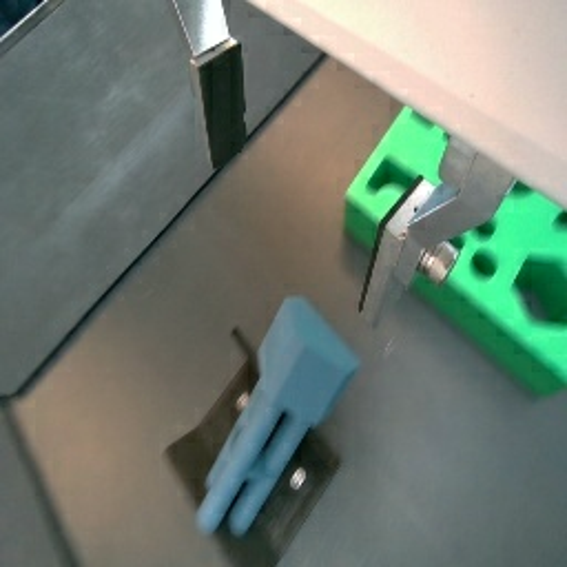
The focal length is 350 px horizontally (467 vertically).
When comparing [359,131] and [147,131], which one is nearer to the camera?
[147,131]

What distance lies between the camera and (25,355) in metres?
0.383

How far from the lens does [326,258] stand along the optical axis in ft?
1.287

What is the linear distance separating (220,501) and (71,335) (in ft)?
0.829

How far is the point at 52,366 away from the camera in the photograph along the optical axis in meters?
0.394

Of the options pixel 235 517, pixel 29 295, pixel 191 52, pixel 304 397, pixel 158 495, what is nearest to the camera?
pixel 191 52

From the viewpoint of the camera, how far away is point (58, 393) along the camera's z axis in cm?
38.3

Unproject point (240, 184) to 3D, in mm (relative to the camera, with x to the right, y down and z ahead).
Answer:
(-47, -94, 439)

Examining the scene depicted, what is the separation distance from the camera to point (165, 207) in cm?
42.2

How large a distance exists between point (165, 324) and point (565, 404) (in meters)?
0.404

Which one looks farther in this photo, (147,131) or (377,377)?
(147,131)

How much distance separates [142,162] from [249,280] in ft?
0.541

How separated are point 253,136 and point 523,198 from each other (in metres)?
0.311

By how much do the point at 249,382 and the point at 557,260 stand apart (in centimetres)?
29.7

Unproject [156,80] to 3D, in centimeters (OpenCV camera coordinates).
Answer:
(-14.2, -17.9, 40.5)

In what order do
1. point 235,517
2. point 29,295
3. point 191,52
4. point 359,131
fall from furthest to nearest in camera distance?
point 359,131 → point 29,295 → point 235,517 → point 191,52

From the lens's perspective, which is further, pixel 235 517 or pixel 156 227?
pixel 156 227

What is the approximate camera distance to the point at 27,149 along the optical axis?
36.5 cm

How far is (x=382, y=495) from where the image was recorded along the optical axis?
31.2 centimetres

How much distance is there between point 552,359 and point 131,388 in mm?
398

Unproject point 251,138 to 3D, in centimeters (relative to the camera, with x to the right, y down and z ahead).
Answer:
(-3.4, -14.5, 46.0)

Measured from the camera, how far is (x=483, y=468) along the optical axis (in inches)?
12.12

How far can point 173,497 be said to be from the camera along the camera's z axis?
33.4 cm
